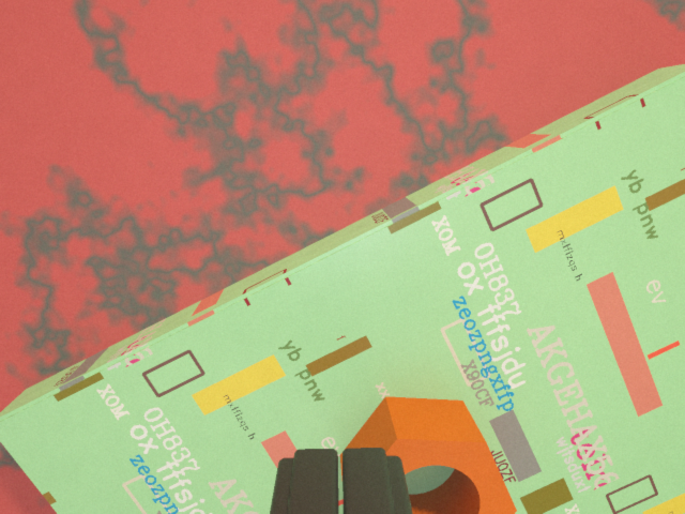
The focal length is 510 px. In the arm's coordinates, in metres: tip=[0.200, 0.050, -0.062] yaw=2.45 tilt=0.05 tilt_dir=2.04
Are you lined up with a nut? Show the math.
Nut: at (440, 443)
Where the gripper would land: (333, 414)
Offset right in the image ≈ 0.025 m
Offset up in the image ≈ 0.003 m
Image right, in the arm's axes = (cos(yaw), sin(yaw)) = (cos(2.45), sin(2.45)) = (-0.770, 0.638)
Image up, in the arm's axes = (-sin(yaw), cos(yaw)) = (-0.638, -0.770)
Move = offset right * image right + offset up * image up = 0.025 * (-0.770, 0.638) + 0.003 * (-0.638, -0.770) = (-0.021, 0.014) m
Target = tip + move = (0.200, 0.050) + (-0.021, 0.014) = (0.179, 0.064) m
Distance to move = sqrt((-0.021)^2 + 0.014^2) = 0.025 m
Lined up (within 0.02 m)? 0.025 >= 0.02, so no
